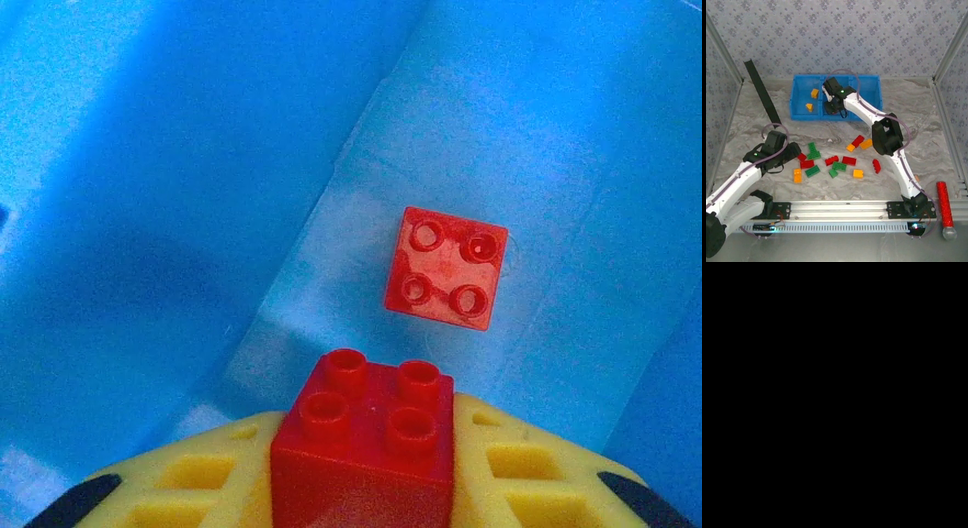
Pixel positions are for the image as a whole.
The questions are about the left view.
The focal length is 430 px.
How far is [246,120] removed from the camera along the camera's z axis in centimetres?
7.1

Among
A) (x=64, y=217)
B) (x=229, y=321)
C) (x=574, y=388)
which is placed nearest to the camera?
(x=64, y=217)

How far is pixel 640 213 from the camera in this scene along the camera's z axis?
0.479 ft

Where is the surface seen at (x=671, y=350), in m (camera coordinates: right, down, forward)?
(0.105, 0.028, 0.139)

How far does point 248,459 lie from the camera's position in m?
0.068

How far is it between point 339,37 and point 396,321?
8.9cm

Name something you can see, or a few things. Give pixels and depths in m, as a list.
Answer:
- red two-by-two lego (367, 442): 0.073 m
- bin floor (166, 220): 0.063 m

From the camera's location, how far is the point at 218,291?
0.101m

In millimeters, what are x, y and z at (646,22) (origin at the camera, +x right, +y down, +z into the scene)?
(102, -84, 148)

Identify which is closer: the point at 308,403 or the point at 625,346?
the point at 308,403

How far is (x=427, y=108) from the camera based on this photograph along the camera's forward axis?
0.148m

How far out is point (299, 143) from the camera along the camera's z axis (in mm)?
101

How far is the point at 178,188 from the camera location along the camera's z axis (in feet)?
0.204

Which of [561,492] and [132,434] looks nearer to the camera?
[561,492]

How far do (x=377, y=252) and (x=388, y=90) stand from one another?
0.057 meters

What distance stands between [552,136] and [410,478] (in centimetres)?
12.7

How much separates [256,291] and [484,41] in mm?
116

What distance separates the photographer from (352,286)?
0.146 m
